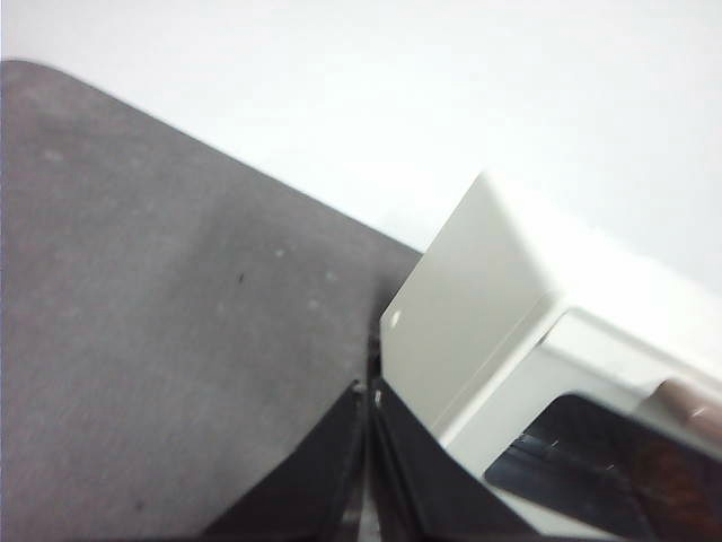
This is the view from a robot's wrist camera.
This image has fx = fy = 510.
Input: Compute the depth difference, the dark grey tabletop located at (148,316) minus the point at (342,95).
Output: Approximately -282 millimetres.
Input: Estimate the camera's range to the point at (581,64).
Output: Approximately 652 millimetres.
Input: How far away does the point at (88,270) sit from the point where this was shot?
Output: Approximately 406 millimetres.
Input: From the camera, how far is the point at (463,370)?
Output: Approximately 312 millimetres.
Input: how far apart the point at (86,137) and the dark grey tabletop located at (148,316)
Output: Approximately 291 millimetres.
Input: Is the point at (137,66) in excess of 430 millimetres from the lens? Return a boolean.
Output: True
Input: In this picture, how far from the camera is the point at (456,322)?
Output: Approximately 348 millimetres.
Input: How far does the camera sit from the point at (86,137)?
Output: Approximately 571 millimetres.
